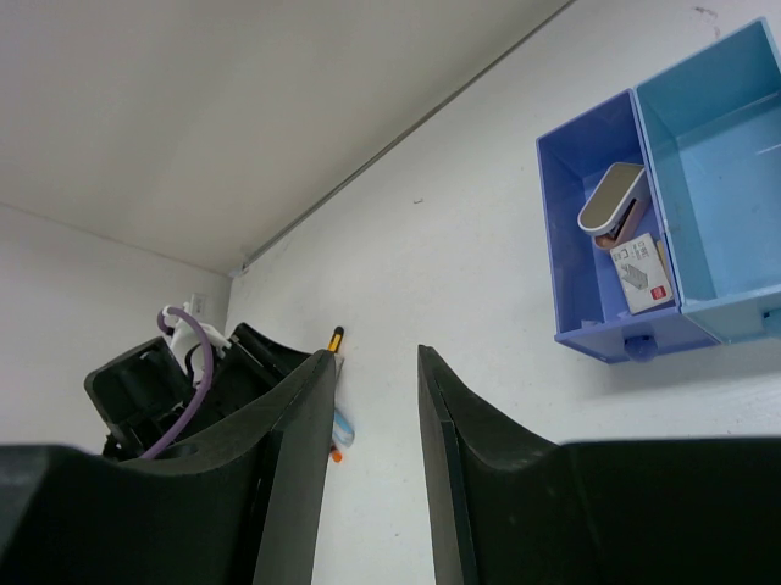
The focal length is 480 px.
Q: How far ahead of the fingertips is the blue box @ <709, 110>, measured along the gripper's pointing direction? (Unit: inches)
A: Approximately 9.1 inches.
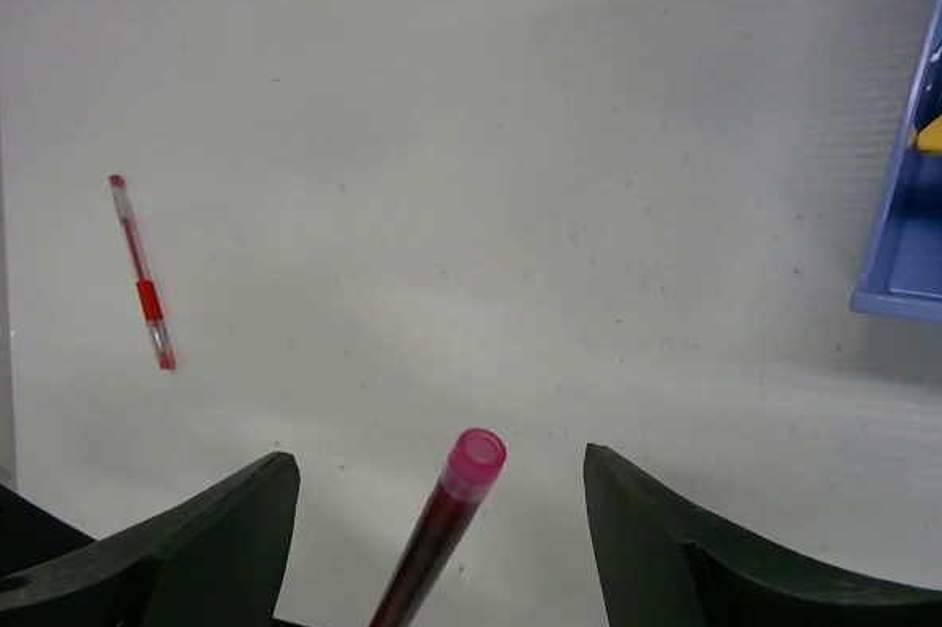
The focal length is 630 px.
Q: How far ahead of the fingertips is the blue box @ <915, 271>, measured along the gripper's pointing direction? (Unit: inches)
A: Approximately 2.4 inches.
